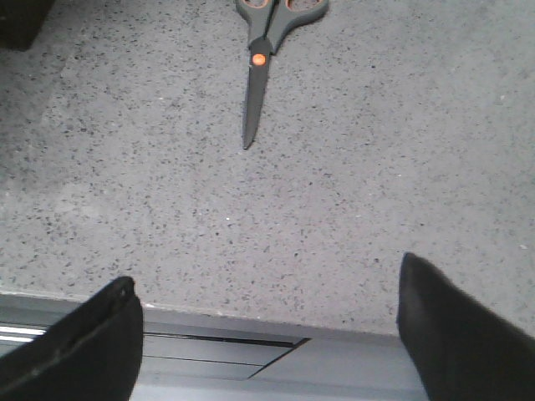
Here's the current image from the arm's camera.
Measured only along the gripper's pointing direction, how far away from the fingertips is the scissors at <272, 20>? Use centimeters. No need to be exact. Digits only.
28
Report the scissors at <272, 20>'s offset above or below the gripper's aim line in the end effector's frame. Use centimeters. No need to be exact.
8 up
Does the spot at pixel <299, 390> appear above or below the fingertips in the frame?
below
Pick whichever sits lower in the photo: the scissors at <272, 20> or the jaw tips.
the jaw tips
